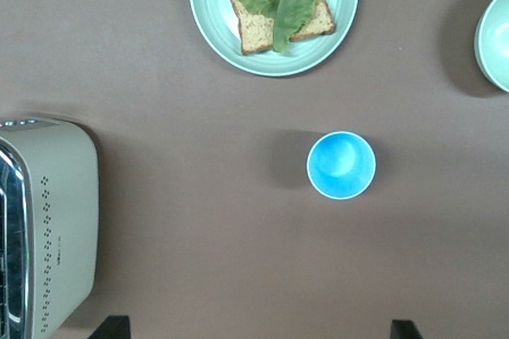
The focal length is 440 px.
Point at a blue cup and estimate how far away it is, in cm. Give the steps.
Pixel: (342, 159)
Edges: (341, 131), (341, 199)
Size in pixels = 199 - 131 = 68 px
True size ≈ 8.7 cm
Depth = focal length × true size / size in pixels = 440 × 8.7 / 68 = 56.3 cm
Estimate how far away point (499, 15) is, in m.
0.527
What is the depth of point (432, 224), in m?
0.596
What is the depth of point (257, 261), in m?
0.602
